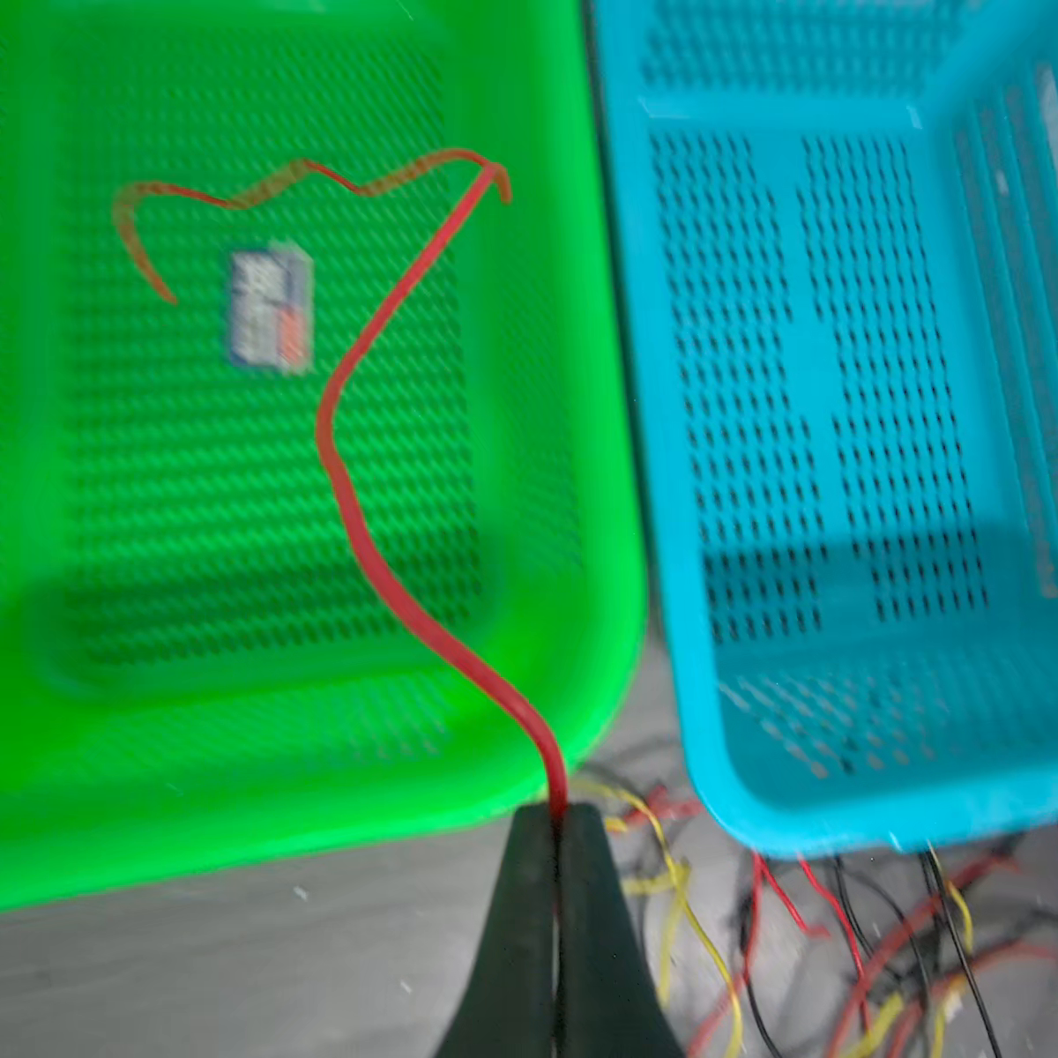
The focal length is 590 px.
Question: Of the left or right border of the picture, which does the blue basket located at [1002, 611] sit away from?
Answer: Left

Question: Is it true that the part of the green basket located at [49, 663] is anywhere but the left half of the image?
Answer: No

